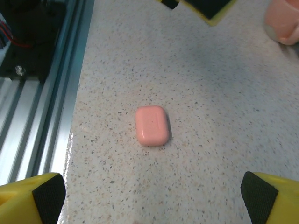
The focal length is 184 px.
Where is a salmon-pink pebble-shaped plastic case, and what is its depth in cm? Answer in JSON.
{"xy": [152, 125], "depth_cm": 25.0}
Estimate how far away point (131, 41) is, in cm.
35.3
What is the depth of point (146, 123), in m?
0.251
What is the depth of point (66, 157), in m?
0.239
